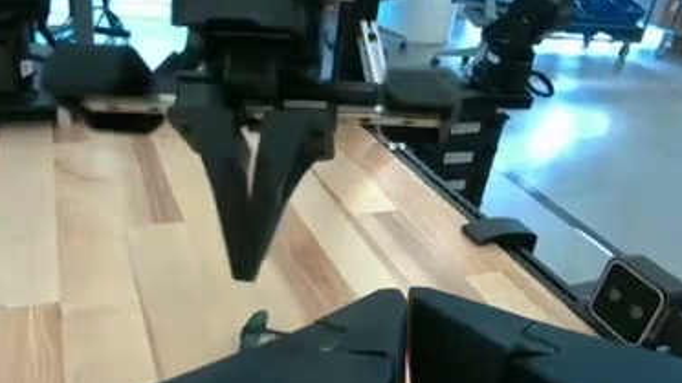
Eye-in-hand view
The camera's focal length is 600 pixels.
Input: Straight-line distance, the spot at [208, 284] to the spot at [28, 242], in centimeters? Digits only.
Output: 12.6
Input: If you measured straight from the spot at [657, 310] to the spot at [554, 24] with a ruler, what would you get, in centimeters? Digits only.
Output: 51.4
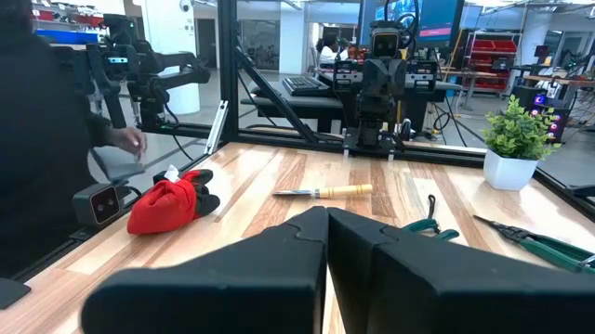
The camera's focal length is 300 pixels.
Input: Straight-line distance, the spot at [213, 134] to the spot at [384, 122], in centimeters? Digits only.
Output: 41.1
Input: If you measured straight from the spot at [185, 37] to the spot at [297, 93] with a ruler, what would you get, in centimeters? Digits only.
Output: 341.2
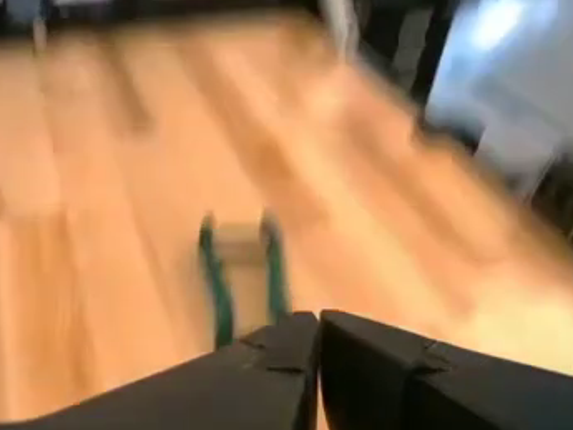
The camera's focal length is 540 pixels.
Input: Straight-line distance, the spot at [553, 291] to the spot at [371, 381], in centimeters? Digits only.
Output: 31.7
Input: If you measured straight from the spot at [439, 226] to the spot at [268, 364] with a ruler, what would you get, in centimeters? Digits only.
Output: 34.0
